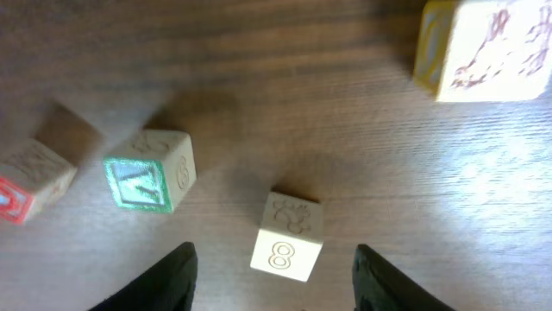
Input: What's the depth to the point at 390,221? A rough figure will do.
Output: about 15 centimetres
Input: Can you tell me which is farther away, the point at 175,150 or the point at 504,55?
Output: the point at 175,150
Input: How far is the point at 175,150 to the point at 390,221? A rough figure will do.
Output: about 12 centimetres
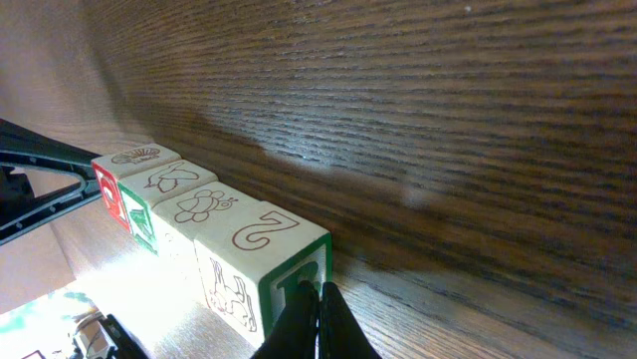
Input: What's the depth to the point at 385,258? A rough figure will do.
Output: about 9 centimetres
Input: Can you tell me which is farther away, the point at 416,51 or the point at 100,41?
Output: the point at 100,41
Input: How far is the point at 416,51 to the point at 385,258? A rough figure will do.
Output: about 5 centimetres
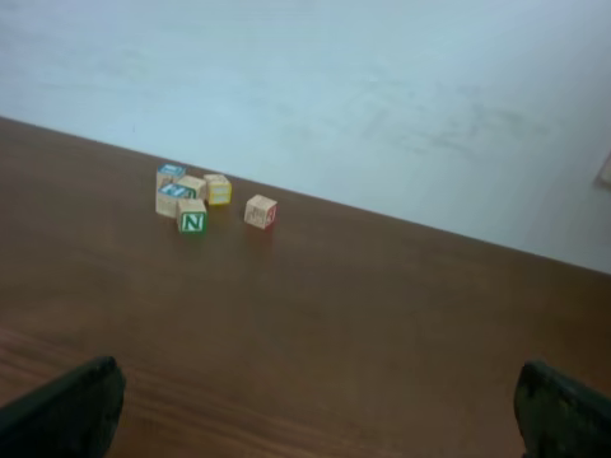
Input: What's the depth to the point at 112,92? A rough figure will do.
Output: about 63 centimetres
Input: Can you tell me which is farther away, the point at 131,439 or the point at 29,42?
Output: the point at 29,42
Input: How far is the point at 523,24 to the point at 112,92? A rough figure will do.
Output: about 58 centimetres
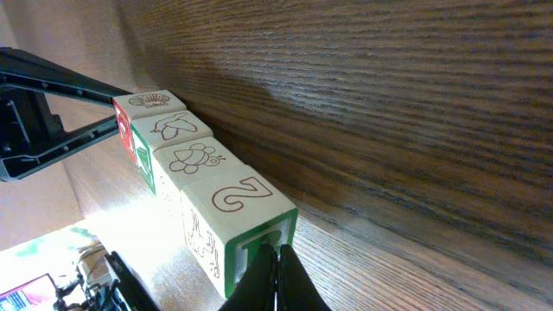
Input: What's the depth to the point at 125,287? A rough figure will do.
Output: about 48 centimetres
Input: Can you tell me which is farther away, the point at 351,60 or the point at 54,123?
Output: the point at 54,123
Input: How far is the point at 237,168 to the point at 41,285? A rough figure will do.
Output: about 249 centimetres
